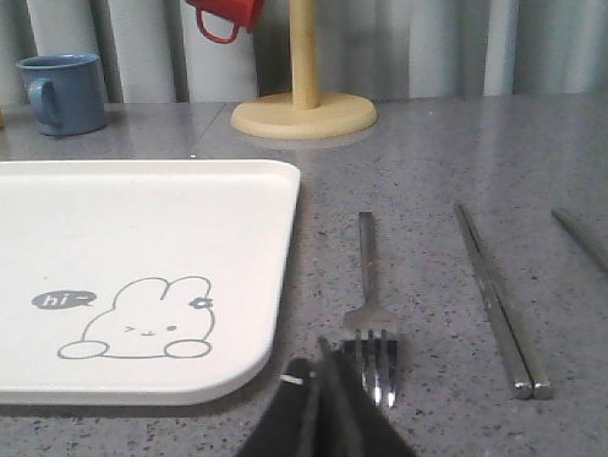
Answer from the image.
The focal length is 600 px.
Q1. Give the depth of point column 133, row 328 relative to the camera. Use inches. Number only.
A1. 11.1

Q2. The tray located at column 105, row 265 is how far from the camera, in inches? Number only.
A2. 13.3

Q3. Between the fork located at column 371, row 300 and the tray located at column 105, row 265, what's the distance, in inches? Number only.
A3. 6.0

Q4. what is distance between point column 363, row 26 and point column 292, row 168
Use inches. Number only.
A4. 11.9

Q5. Depth estimate for point column 151, row 366, please. Use inches. Number only.
A5. 10.0

Q6. how far between point column 34, row 338 and point column 133, row 328
Use inches. Number only.
A6. 1.7

